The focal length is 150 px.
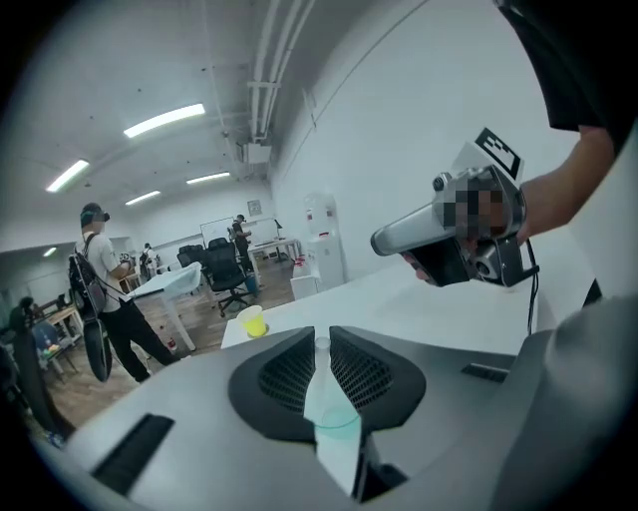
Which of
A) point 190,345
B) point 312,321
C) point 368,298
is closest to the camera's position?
point 312,321

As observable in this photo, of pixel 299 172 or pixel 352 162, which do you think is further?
pixel 299 172

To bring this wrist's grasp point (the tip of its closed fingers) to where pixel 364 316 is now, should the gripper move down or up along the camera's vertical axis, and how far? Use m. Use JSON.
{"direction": "down", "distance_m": 0.122}

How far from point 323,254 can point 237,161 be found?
12.775 feet

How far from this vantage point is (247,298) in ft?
7.554

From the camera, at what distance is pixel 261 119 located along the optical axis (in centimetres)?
177.4

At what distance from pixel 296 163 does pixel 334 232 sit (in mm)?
1431

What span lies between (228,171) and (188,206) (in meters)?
1.772

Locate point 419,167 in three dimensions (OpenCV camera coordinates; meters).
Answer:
(0.509, -0.454, 0.631)

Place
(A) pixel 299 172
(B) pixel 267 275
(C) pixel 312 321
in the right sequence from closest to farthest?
(C) pixel 312 321 < (A) pixel 299 172 < (B) pixel 267 275

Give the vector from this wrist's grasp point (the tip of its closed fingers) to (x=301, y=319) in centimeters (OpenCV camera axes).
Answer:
(-6.7, 14.7, 33.1)

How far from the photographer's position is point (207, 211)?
4.132 metres

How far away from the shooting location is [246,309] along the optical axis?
39.7 centimetres

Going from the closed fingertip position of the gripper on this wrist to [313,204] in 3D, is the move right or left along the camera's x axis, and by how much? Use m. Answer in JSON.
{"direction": "left", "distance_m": 0.078}

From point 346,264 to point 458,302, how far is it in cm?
122.4

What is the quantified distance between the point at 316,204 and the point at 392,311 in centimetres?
126.8

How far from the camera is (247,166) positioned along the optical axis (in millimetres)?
3869

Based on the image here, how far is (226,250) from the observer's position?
2213 millimetres

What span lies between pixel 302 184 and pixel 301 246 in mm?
1242

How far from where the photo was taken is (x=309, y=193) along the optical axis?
77.74 inches

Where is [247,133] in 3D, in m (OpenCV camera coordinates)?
(-1.575, -2.636, 2.540)

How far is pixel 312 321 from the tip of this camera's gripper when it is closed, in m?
0.345

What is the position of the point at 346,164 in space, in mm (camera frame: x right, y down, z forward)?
(216, -763, 1142)

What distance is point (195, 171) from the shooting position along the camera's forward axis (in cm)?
341.2

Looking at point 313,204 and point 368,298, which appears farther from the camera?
point 313,204

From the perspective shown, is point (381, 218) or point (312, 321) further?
point (381, 218)

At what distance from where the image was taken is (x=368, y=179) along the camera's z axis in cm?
98.3
